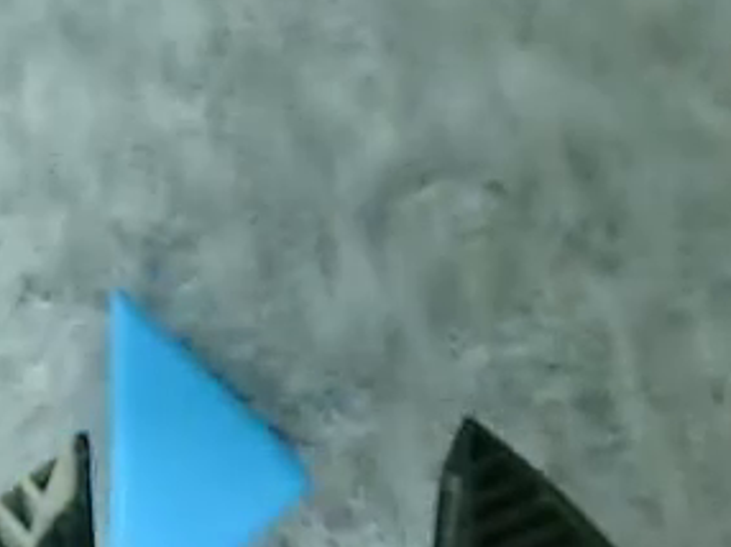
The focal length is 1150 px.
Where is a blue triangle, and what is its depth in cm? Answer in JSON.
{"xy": [203, 474], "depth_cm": 13.6}
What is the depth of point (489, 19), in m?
0.131
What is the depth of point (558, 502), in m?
0.113
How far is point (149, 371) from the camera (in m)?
0.137
